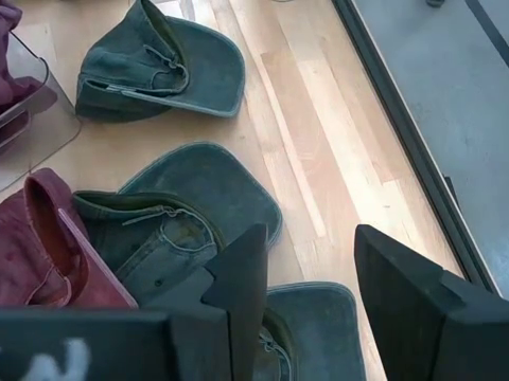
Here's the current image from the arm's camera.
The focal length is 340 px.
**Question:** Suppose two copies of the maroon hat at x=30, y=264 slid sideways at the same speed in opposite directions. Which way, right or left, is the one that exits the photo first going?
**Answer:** left

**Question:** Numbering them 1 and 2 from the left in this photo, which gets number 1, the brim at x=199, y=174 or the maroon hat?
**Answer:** the maroon hat

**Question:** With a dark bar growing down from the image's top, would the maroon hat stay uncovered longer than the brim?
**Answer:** yes

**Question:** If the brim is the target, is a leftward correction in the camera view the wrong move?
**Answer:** no

